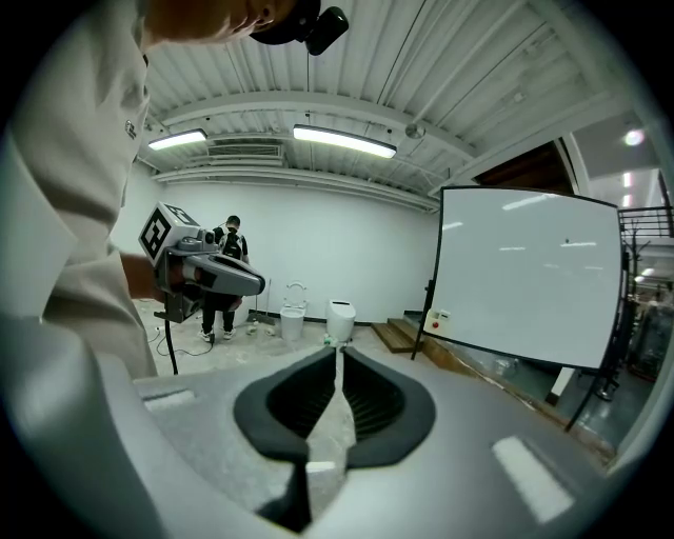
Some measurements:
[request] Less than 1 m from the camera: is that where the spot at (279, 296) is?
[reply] No.
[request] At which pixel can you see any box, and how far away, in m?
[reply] (437, 319), 0.72 m
